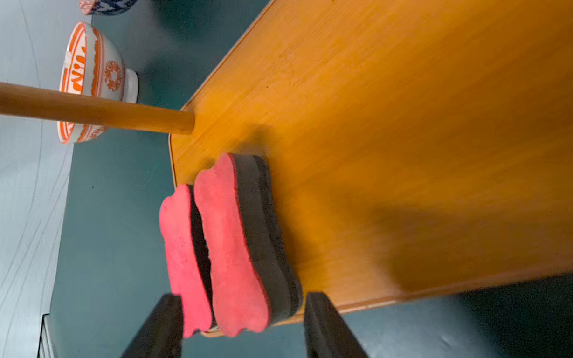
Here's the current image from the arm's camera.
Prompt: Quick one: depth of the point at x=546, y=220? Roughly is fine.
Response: 10 cm

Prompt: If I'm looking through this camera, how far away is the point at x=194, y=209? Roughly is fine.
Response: 16 cm

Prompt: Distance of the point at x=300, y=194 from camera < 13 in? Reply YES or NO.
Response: YES

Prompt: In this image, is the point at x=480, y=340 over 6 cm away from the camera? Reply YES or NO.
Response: YES

